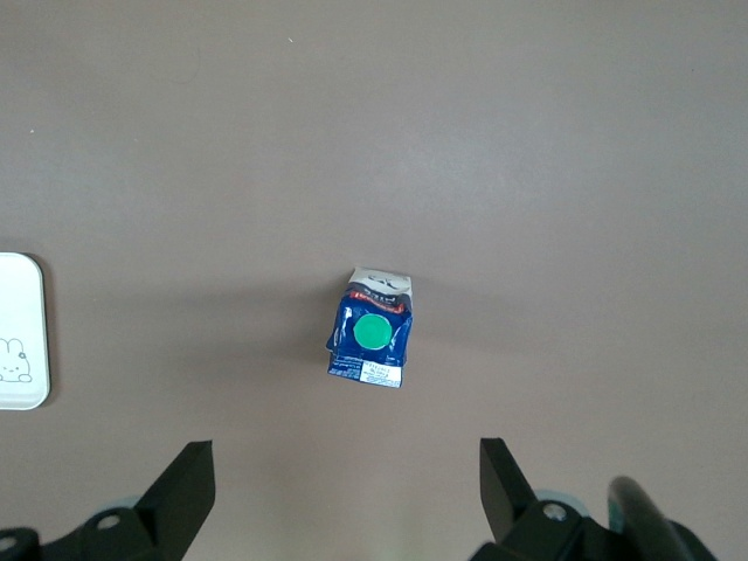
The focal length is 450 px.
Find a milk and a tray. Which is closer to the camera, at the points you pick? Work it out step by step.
Milk: at (374, 332), depth ≈ 41.1 cm
Tray: at (21, 292), depth ≈ 60.9 cm
Compare the depths: 41.1 < 60.9
Closer: milk
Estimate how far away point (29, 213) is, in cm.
60.2
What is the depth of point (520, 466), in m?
0.647
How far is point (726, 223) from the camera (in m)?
0.597
